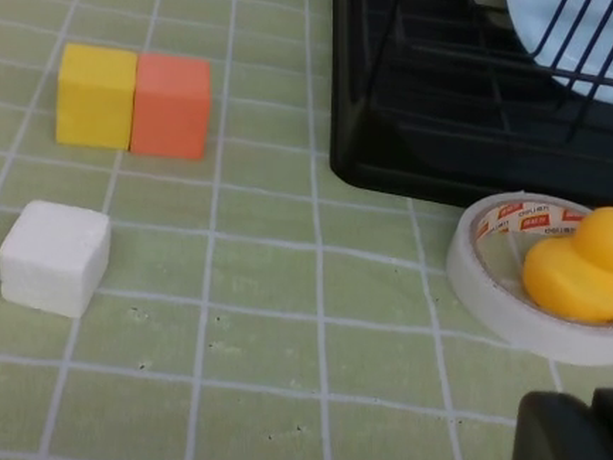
- nearer the camera, the spot at <62, 6> or the white cube at <54, 258>: the white cube at <54, 258>
- straight-line distance the spot at <568, 198> to the white cube at <54, 258>: 25 cm
- camera range to the spot at <50, 9>: 51 cm
- closer: the spot at <503, 77> or the spot at <176, 355>: the spot at <176, 355>
- straight-line distance the spot at <224, 60> to the spot at <503, 77>: 16 cm
- depth to the spot at <224, 60>: 51 cm
- camera-to-spot at <237, 111> distance: 47 cm
